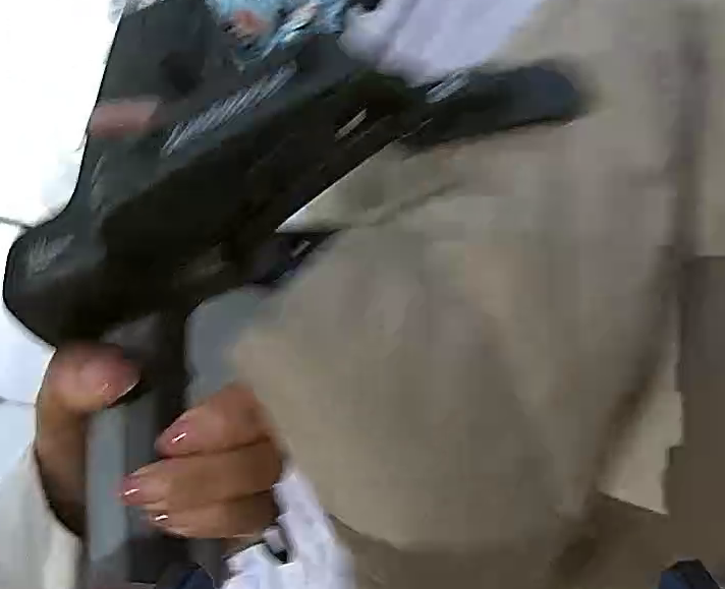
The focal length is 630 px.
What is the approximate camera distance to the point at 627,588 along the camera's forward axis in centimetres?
21.4

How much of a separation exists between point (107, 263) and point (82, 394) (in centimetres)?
3.8

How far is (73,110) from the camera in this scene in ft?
7.099

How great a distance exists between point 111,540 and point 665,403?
0.202 m

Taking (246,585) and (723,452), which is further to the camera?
(246,585)

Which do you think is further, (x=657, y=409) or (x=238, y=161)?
(x=657, y=409)

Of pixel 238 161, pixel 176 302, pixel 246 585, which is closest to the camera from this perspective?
pixel 238 161

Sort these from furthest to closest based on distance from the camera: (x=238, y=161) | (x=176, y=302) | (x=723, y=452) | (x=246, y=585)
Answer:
(x=246, y=585) > (x=723, y=452) > (x=176, y=302) > (x=238, y=161)

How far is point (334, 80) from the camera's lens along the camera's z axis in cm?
12.4

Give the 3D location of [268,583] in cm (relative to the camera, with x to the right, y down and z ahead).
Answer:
(-9.1, 26.0, 52.7)

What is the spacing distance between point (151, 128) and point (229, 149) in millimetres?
18

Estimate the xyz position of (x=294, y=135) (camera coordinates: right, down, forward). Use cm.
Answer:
(-1.5, -3.5, 13.3)

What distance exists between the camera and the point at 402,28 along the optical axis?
24.57 inches

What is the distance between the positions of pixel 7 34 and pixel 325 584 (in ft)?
7.943

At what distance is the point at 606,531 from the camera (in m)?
0.227

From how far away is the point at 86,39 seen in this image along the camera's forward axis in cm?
205.8

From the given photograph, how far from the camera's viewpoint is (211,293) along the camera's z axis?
0.160 meters

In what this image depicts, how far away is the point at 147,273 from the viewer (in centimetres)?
14.3

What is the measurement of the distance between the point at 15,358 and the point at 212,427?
7.197ft

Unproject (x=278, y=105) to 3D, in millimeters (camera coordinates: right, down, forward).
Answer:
(-18, -39, 124)

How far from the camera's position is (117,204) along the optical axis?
0.122 m

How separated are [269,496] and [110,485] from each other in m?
0.043
